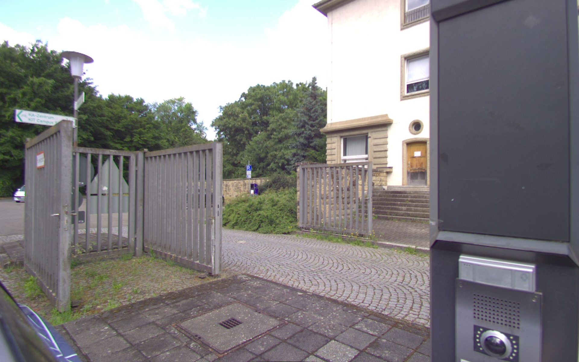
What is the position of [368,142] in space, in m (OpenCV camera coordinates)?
(4.56, -1.97, 16.45)

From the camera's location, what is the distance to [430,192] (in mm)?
12415

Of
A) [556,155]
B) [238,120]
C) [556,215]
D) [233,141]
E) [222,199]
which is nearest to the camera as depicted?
[222,199]

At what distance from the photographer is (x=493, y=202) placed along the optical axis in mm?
10483

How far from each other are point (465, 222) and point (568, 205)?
2856 mm

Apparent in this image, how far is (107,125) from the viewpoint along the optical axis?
48015mm

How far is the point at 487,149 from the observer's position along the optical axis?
12.8m

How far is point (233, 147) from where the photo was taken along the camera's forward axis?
167ft

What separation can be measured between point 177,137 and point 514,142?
67.2 meters

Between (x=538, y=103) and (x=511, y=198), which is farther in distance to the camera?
(x=538, y=103)

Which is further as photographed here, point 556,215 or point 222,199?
point 556,215

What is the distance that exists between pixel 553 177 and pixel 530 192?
174 cm

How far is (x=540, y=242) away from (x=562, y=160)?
18.0 feet

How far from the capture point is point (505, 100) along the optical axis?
12.3 meters

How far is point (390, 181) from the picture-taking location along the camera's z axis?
610 inches

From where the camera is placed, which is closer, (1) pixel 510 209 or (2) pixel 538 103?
(1) pixel 510 209

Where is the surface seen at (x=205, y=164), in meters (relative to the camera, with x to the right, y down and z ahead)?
(-1.30, -0.24, 4.95)

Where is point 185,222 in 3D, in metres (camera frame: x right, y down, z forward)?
(-1.83, 0.76, 5.51)

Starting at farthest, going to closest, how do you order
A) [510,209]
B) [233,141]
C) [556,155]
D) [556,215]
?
[233,141] → [556,155] → [510,209] → [556,215]

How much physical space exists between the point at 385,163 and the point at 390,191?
2.49m

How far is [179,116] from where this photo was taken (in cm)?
7077

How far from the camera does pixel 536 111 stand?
11.6 meters

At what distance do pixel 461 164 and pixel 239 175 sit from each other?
31768mm
